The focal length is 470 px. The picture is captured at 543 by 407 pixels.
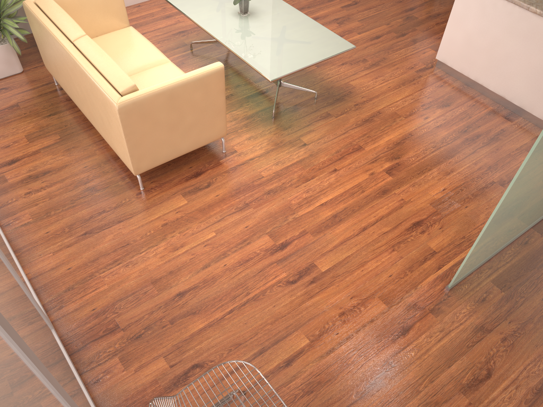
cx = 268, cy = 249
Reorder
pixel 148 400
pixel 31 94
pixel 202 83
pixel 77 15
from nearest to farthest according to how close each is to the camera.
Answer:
pixel 148 400 < pixel 202 83 < pixel 77 15 < pixel 31 94

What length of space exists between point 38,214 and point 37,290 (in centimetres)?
70

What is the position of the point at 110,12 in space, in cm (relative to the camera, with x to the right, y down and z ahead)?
(-145, -218, 433)

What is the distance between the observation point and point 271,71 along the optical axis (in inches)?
149

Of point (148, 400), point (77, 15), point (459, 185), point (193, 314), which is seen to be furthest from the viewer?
point (77, 15)

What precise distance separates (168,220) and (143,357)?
3.64 feet

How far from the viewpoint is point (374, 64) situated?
4.95m

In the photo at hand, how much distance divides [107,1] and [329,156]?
247 cm

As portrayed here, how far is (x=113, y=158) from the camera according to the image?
3.93 m

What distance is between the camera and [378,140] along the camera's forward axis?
418 centimetres

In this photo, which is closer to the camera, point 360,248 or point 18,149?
point 360,248

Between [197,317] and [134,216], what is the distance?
1022 mm

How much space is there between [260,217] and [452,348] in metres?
1.62

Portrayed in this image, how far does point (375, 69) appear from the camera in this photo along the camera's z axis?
4.90 meters

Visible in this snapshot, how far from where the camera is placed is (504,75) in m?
4.38

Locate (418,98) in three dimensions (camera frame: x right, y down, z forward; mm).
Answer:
(1474, -1480, 4595)

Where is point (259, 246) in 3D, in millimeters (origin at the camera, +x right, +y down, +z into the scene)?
(-66, -20, 3397)

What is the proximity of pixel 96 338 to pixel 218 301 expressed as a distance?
787 millimetres

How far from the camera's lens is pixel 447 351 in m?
2.93

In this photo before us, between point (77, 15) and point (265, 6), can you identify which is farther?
point (265, 6)

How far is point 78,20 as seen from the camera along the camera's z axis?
4195 millimetres

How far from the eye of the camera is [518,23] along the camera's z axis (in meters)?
4.06

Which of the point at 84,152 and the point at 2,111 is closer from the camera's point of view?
the point at 84,152
